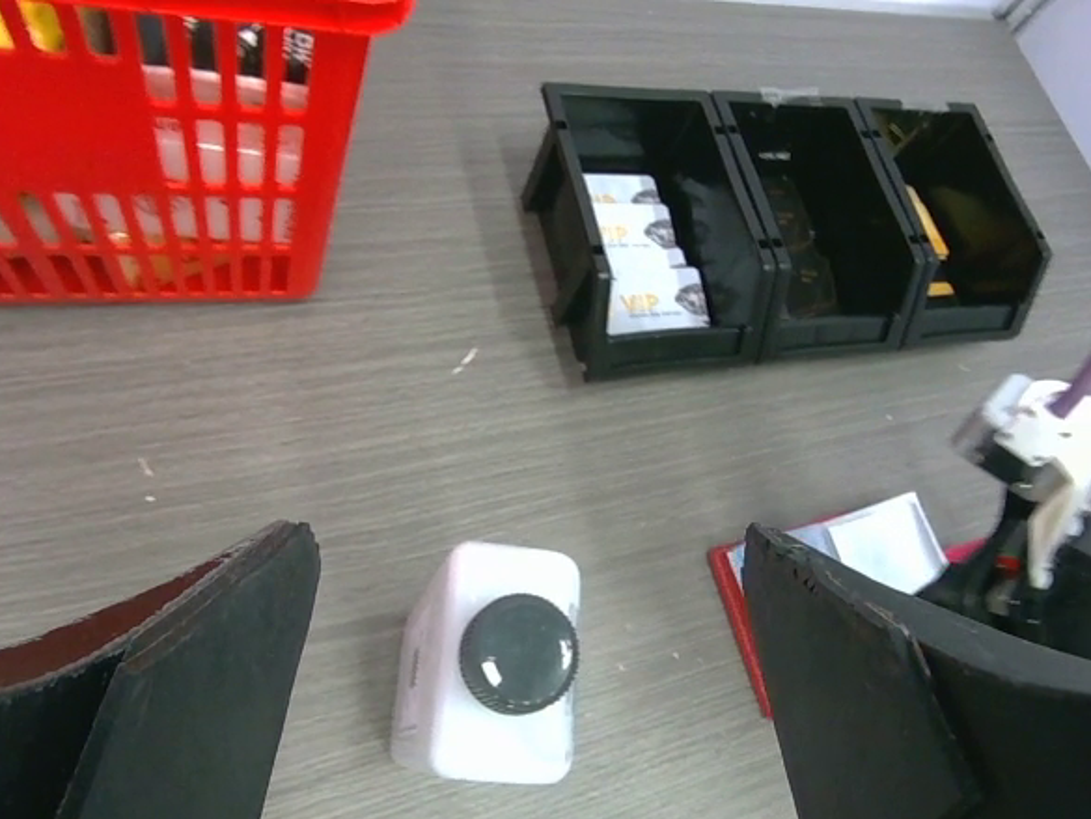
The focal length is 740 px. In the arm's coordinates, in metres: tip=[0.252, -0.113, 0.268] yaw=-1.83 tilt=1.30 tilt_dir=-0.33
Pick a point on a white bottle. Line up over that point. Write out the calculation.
White bottle: at (497, 663)
Spot straight below the gripper: (457, 623)
Offset right in the picture: about 0.010 m
Offset up in the picture: about -0.014 m
Picture right, in the arm's axes = (cos(yaw), sin(yaw)) = (cos(-1.83), sin(-1.83)) = (-0.256, -0.967)
Picture up, in the arm's axes = (-sin(yaw), cos(yaw)) = (0.967, -0.256)
Move = offset right * picture right + offset up * picture up = 0.010 * (-0.256, -0.967) + (-0.014) * (0.967, -0.256) = (-0.016, -0.006) m
New position = tip + move = (0.252, -0.113) + (-0.016, -0.006) = (0.236, -0.119) m
Length of the move = sqrt((-0.016)^2 + (-0.006)^2) = 0.017 m
Already lined up (within 0.02 m)? 0.017 < 0.02, so yes
